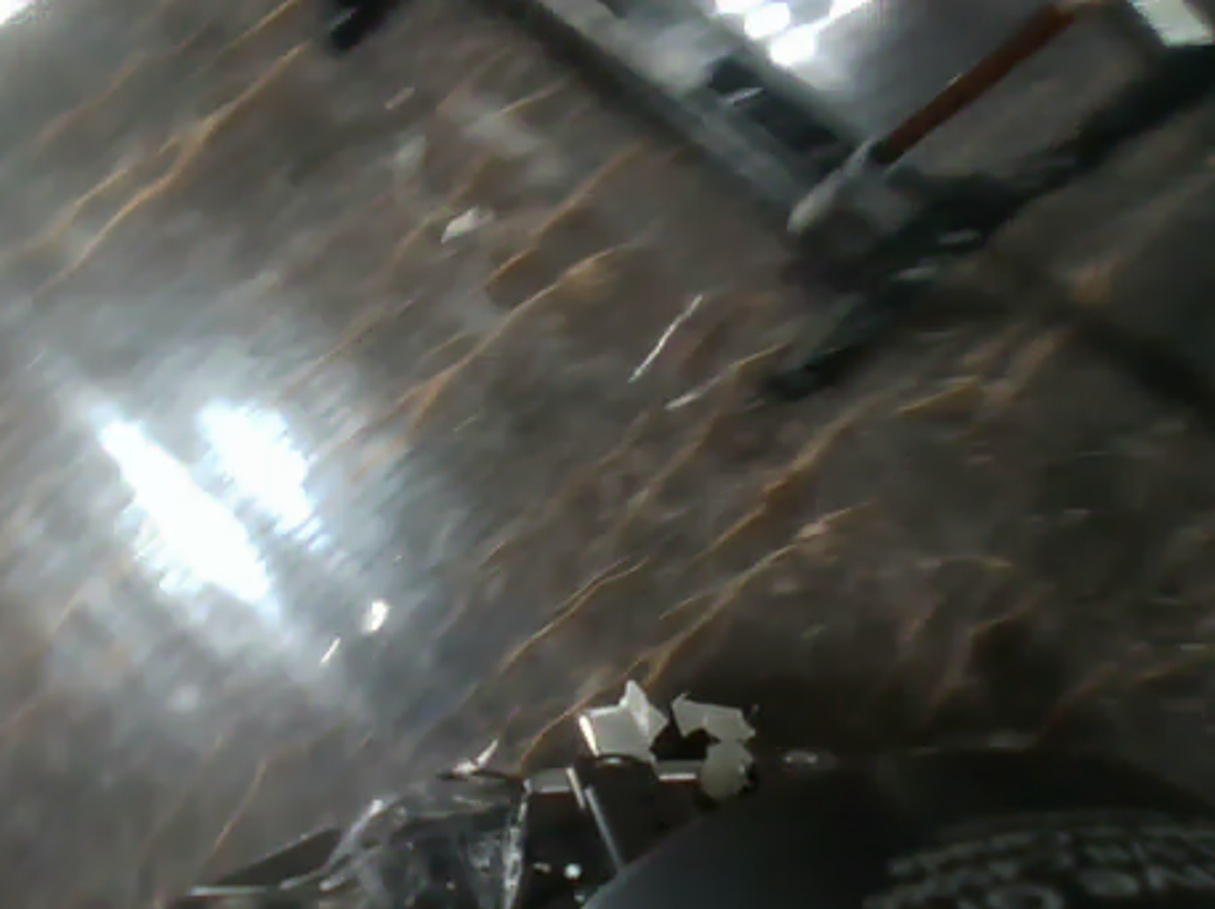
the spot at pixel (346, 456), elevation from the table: 0.0 cm
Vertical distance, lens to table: 50.2 cm
